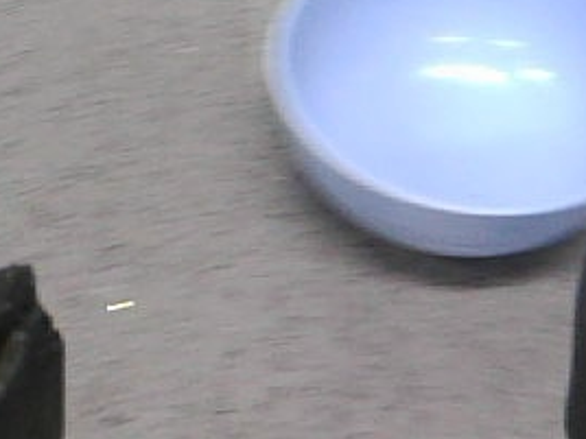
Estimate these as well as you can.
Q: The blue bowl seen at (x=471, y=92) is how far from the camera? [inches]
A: 15.7 inches
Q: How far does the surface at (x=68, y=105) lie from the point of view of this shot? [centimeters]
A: 40.2 centimeters
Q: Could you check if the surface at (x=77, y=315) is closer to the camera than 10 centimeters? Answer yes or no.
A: no
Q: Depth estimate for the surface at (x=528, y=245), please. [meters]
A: 0.333 meters
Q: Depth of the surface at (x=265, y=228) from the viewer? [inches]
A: 14.6 inches
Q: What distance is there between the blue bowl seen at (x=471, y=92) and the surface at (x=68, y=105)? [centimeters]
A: 15.0 centimeters
